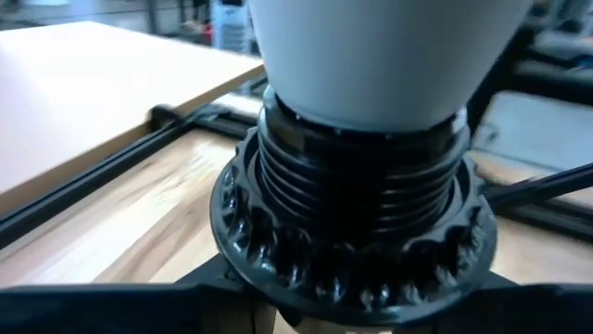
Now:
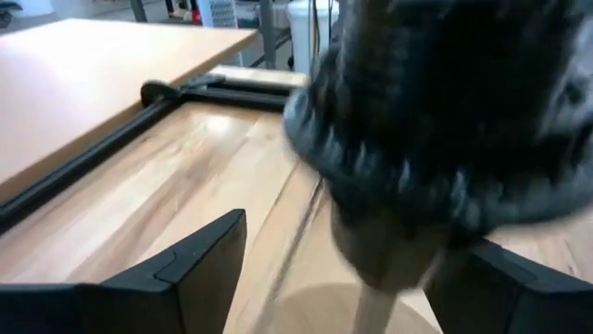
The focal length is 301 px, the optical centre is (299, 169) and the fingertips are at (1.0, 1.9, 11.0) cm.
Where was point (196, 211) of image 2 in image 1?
[190, 255]
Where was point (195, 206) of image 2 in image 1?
[190, 249]
